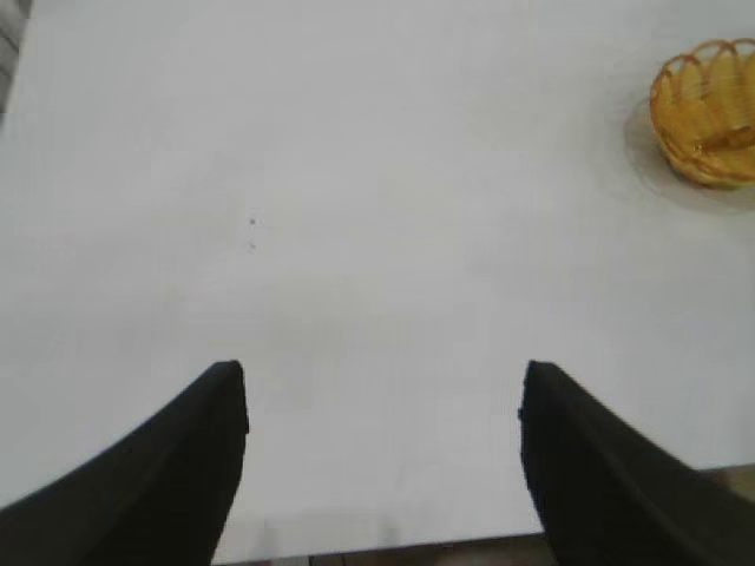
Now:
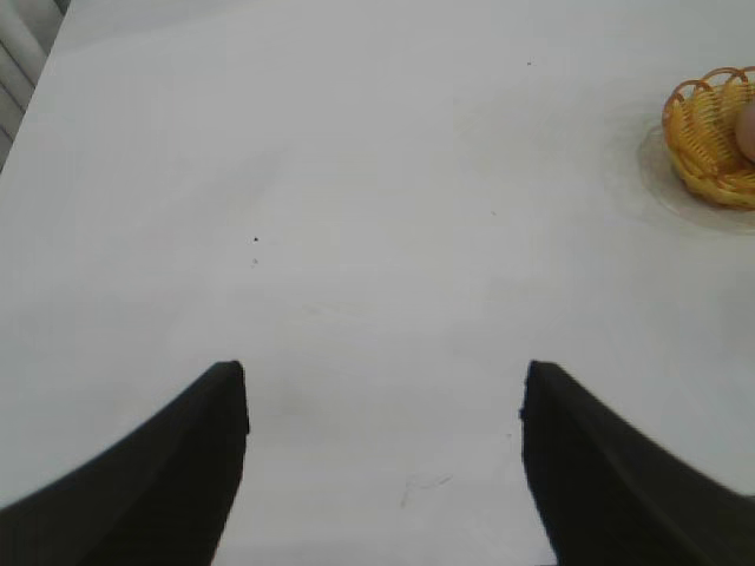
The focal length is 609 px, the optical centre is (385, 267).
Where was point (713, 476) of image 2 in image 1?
[678, 450]
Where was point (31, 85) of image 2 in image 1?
[11, 46]
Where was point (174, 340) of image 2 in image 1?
[178, 326]
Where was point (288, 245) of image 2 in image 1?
[284, 229]
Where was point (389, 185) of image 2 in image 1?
[381, 165]
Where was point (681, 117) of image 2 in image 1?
[668, 94]
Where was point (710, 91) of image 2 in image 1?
[699, 65]
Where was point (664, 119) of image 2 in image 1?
[652, 99]
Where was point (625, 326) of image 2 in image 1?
[606, 307]
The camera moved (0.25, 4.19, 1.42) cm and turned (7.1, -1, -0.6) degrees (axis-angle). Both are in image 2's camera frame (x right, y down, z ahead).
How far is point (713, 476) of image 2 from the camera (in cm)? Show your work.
In image 1: (678, 450)
Lens distortion: small
With the camera's turn undone = (678, 450) rotated by (-7.1, 1, 0.6) degrees = (703, 541)
Shift in y = 541 - 476 = 65 px
Pixels from centre = 541 - 267 = 274 px
Depth = (focal length * move down - pixels from centre * move ahead) / shift = (609 * 4.19 - 274 * 1.42) / 65 = (2551.71 - 389.08) / 65 = 2162.63 / 65 = 33.3 cm
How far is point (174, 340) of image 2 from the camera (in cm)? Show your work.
In image 1: (178, 326)
Lens distortion: small
With the camera's turn undone = (178, 326) rotated by (-7.1, 1, 0.6) degrees = (185, 401)
Shift in y = 401 - 340 = 61 px
Pixels from centre = 401 - 267 = 134 px
Depth = (focal length * move down - pixels from centre * move ahead) / shift = (609 * 4.19 - 134 * 1.42) / 61 = (2551.71 - 190.28) / 61 = 2361.43 / 61 = 38.7 cm
